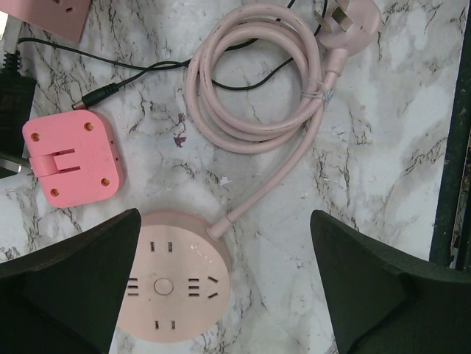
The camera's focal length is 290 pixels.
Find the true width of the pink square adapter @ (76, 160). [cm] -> Best guess: 5.9 cm.
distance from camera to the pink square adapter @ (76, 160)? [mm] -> About 201 mm from the camera.
